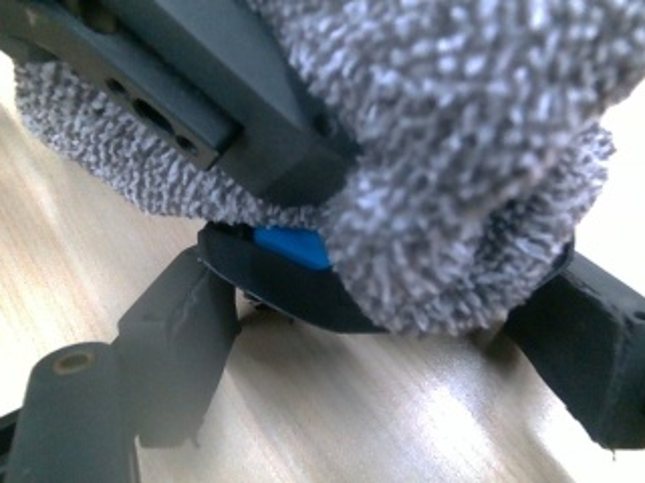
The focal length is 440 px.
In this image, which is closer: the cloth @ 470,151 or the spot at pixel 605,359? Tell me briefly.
Should be the cloth @ 470,151.
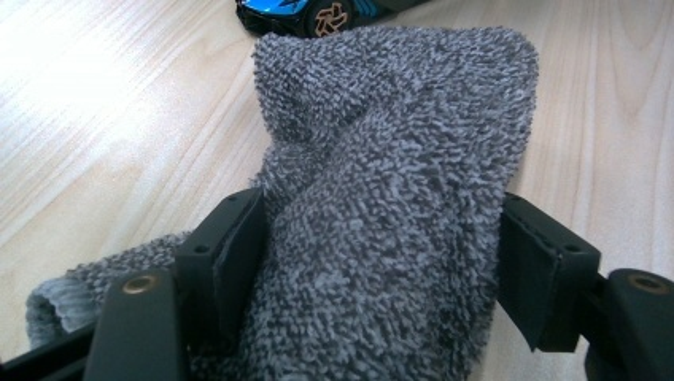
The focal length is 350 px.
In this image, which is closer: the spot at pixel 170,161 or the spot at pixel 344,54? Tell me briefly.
Should be the spot at pixel 344,54.
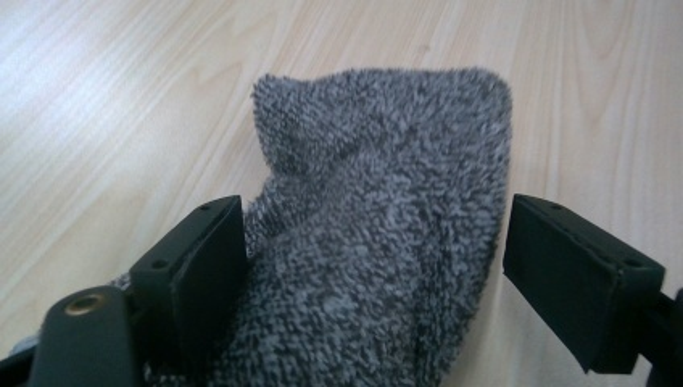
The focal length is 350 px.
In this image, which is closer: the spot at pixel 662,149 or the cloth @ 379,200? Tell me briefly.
Should be the cloth @ 379,200.
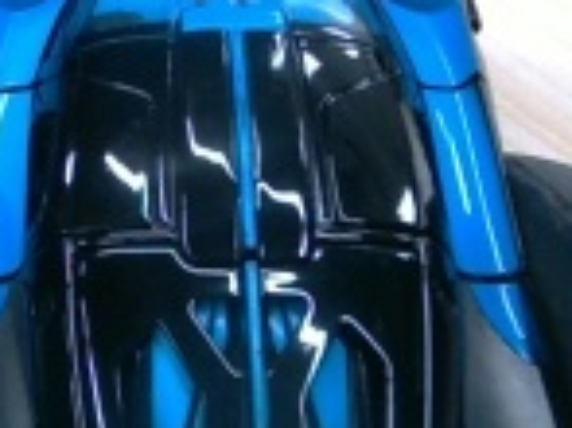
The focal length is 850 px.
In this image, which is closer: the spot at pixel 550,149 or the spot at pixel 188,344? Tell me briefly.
Should be the spot at pixel 188,344.
